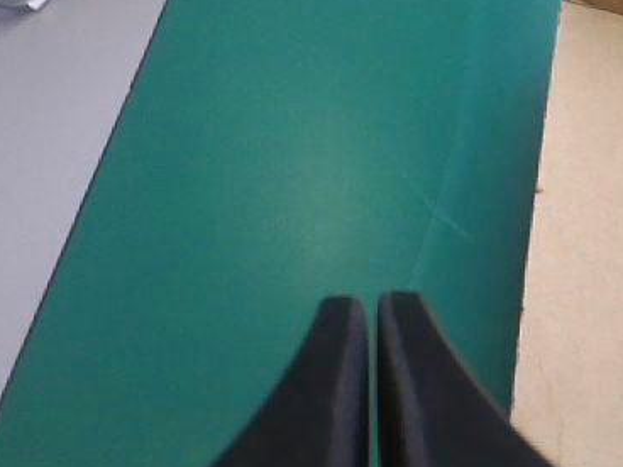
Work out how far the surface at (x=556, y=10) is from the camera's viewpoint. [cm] ~39.3 cm
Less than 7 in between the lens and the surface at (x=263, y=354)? Nope
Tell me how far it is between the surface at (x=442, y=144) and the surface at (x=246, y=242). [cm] ~9.9 cm
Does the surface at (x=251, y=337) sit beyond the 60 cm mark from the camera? Nope
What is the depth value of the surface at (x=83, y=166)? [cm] ~125.1 cm
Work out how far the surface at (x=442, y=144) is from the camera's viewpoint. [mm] ~377 mm
